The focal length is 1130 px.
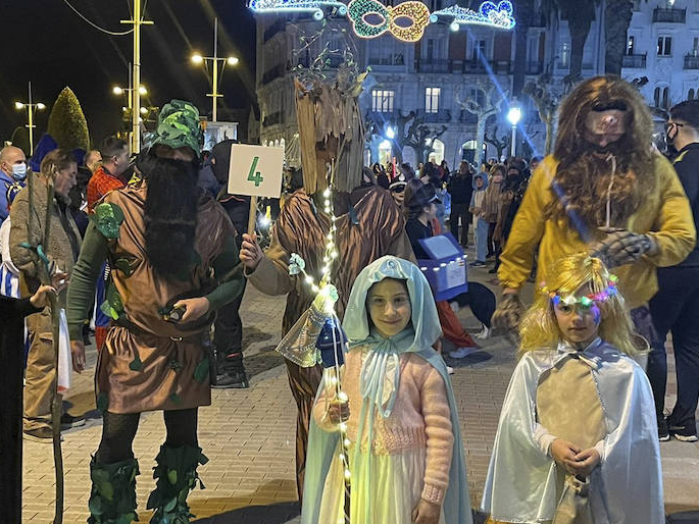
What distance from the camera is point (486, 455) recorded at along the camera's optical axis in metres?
7.71

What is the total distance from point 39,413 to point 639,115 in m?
5.09

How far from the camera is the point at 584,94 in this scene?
213 inches

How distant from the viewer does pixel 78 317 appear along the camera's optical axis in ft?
18.0

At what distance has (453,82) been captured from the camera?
76081mm

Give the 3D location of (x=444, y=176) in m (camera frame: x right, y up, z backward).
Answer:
(2.41, 2.17, -29.42)

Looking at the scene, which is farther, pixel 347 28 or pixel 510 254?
pixel 347 28

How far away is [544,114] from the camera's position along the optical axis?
53601mm

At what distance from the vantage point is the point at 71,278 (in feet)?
17.8

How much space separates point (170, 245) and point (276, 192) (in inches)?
90.2

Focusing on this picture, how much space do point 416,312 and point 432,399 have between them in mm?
312

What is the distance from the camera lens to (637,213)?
5.43 metres

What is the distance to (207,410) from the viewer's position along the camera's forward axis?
358 inches

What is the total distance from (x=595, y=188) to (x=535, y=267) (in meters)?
0.53

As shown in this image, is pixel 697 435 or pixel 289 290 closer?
pixel 289 290

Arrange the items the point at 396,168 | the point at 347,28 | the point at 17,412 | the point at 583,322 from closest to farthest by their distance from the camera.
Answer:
the point at 583,322 → the point at 17,412 → the point at 347,28 → the point at 396,168

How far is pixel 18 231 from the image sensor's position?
798cm

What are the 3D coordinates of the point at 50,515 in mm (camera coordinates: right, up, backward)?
(-1708, -1448, -6258)

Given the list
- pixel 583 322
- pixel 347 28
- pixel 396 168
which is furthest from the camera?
pixel 396 168

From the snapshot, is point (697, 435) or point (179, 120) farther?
point (697, 435)

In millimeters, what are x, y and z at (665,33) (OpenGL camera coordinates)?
(21367, 15458, -79638)

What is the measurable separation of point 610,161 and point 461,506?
81.0 inches

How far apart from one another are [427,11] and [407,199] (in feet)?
9.29
